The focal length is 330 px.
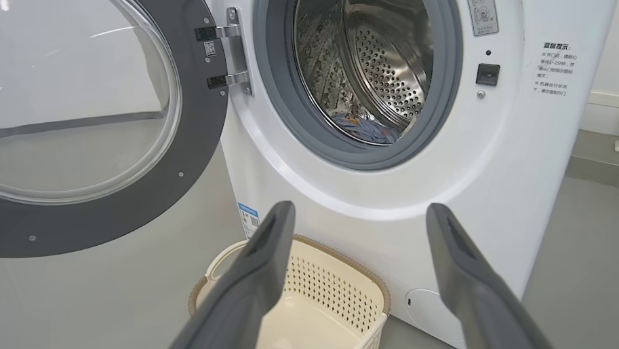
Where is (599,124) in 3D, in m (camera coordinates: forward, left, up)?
(0.864, -0.856, 0.145)

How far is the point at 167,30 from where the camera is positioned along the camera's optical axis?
0.436 m

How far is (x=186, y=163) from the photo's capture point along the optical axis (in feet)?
1.703

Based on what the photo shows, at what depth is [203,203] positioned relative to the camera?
971mm

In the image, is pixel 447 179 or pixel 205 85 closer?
pixel 447 179

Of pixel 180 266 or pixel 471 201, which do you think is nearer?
pixel 471 201

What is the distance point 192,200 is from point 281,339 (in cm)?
53.1

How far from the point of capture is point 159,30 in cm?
42.9

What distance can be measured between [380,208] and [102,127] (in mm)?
378

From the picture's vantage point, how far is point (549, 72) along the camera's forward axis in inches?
10.38

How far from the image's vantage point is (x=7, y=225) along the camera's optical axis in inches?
16.36

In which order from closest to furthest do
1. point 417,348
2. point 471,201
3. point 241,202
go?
point 471,201
point 417,348
point 241,202

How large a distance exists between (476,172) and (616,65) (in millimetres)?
812

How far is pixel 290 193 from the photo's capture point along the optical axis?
58.3cm

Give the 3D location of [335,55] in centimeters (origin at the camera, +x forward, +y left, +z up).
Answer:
(68.5, -5.6, 25.0)

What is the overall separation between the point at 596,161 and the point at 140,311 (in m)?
1.130

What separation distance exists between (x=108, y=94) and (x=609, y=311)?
849 millimetres

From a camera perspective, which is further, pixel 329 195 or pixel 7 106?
pixel 329 195

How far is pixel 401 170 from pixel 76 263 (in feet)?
2.526

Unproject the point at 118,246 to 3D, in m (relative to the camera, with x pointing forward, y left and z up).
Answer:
(0.844, 0.448, -0.169)

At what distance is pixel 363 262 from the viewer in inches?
21.21

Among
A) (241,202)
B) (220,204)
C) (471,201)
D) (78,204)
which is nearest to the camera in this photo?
(471,201)

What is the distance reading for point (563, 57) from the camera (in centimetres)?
25.1
